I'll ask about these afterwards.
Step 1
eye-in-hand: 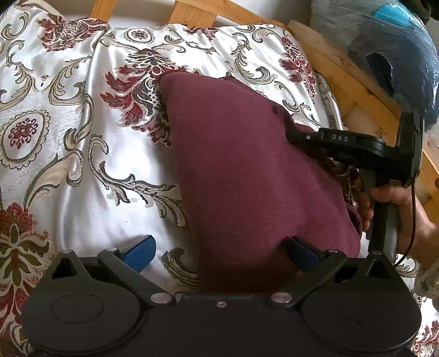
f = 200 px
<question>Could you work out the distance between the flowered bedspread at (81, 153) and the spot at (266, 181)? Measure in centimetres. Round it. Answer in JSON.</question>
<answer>{"result_cm": 16}</answer>
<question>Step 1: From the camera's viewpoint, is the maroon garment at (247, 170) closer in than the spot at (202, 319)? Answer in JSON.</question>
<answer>{"result": false}</answer>
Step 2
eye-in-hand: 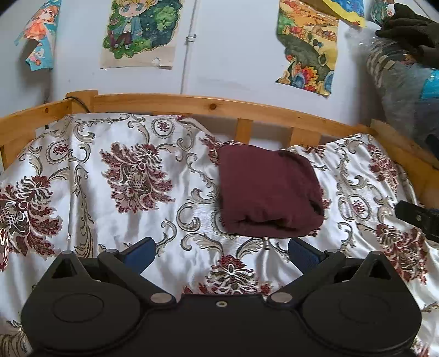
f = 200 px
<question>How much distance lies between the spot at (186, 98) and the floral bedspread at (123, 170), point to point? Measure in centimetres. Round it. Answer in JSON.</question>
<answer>{"result_cm": 33}</answer>
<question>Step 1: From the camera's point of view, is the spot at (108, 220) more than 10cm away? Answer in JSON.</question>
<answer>{"result": true}</answer>
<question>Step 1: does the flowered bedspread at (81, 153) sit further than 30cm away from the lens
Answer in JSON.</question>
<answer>{"result": false}</answer>
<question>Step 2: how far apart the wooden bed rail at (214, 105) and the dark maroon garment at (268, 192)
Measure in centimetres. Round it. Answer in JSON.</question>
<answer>{"result_cm": 35}</answer>
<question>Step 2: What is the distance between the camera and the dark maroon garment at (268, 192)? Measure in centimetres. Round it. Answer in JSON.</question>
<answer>{"result_cm": 37}</answer>
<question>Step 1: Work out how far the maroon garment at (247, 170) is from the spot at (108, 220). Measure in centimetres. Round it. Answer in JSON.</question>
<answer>{"result_cm": 12}</answer>
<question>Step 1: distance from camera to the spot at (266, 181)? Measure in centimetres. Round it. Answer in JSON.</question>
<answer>{"result_cm": 17}</answer>
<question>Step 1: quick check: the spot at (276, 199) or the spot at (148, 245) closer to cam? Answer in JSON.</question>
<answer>{"result": "spot at (148, 245)"}</answer>
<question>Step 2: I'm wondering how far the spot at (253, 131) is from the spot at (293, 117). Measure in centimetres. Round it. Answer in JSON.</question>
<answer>{"result_cm": 14}</answer>
